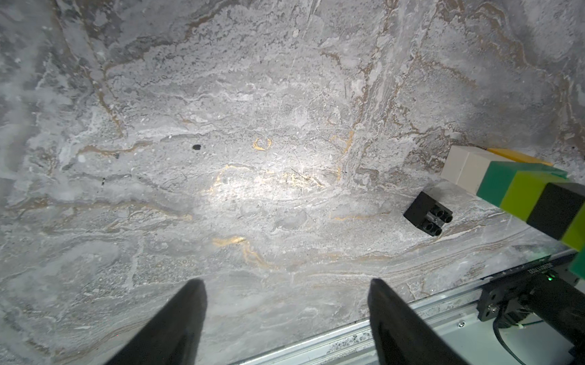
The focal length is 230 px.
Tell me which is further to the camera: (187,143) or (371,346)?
(371,346)

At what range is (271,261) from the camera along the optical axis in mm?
234

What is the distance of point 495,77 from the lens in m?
0.207

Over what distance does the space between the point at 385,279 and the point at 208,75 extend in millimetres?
287

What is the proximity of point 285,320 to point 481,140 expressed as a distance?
0.281 m

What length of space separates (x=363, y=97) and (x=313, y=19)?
68mm

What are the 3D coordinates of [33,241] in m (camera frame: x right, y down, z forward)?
(-0.191, 0.040, 0.168)

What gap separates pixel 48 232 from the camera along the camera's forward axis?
6.61 inches

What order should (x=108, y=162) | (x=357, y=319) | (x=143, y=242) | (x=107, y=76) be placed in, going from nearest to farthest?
(x=107, y=76) < (x=108, y=162) < (x=143, y=242) < (x=357, y=319)

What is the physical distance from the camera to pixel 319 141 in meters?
0.191

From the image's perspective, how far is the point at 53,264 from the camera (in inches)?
7.05

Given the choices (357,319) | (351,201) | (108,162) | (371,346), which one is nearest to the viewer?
(108,162)

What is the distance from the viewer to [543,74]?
219mm

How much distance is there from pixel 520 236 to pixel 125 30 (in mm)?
485

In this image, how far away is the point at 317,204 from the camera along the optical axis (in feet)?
0.715

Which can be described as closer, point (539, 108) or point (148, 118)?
point (148, 118)

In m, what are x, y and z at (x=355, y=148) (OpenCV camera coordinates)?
(0.056, -0.029, 0.203)

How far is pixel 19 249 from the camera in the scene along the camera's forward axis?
168mm

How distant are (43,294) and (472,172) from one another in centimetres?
37.6

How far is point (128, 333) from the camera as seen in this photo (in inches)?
8.96

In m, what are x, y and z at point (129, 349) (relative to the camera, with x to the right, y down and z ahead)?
(-0.044, 0.042, 0.064)

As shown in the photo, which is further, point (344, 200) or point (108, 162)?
point (344, 200)

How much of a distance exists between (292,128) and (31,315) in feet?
0.856
